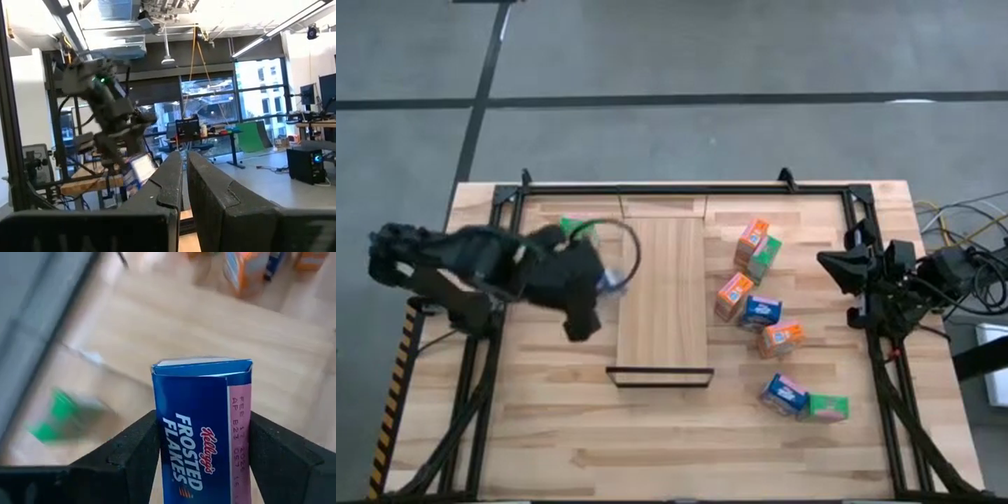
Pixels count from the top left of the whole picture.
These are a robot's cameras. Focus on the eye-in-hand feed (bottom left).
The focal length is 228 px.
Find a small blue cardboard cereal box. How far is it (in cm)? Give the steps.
Position in the image: (201, 426)
Edge pixels: (159, 430), (248, 430)
Size in the image = 248 - 159 = 89 px
Actual size ~ 3.5 cm
Depth = focal length * actual size / size in the image = 228 * 3.5 / 89 = 9.0 cm
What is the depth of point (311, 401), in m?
0.347
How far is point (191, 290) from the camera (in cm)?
41.2
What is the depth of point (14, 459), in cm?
45.9
